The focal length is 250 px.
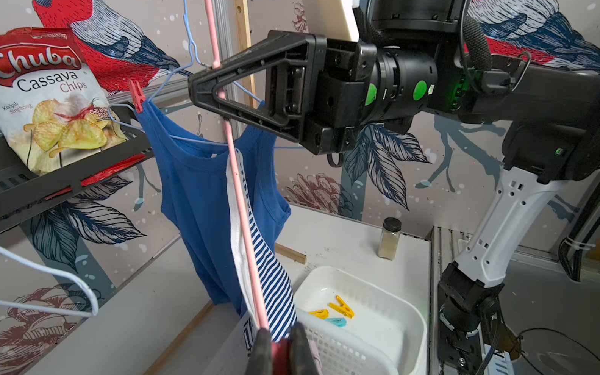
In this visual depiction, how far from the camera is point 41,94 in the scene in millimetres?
381

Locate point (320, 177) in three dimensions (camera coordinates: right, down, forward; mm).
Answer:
(67, -34, 935)

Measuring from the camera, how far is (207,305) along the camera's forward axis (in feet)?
1.910

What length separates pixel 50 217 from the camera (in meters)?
0.504

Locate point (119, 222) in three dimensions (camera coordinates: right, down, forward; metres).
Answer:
(-0.499, 0.092, 0.653)

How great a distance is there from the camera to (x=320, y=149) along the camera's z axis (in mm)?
178

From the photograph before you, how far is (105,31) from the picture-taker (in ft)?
1.741

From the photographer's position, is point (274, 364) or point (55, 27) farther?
point (55, 27)

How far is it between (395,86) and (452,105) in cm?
7.0

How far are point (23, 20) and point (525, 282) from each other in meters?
1.176

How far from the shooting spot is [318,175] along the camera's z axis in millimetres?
934

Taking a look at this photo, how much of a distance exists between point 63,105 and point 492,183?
3.225ft

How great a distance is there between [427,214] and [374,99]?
74.4cm

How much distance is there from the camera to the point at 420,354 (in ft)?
1.502

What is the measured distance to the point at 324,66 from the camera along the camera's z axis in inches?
6.79

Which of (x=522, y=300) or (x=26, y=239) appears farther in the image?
(x=522, y=300)

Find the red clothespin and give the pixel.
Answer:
(281, 364)

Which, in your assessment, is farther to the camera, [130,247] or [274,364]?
[130,247]
